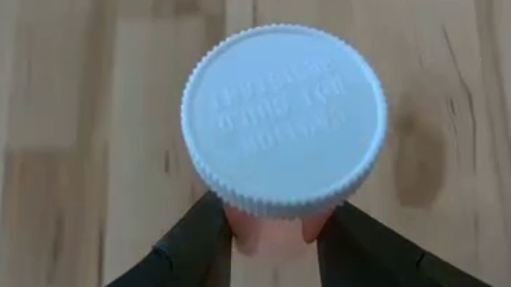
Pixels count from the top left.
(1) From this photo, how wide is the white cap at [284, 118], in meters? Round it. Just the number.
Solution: 0.03
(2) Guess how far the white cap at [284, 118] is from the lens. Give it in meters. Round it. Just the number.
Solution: 0.06
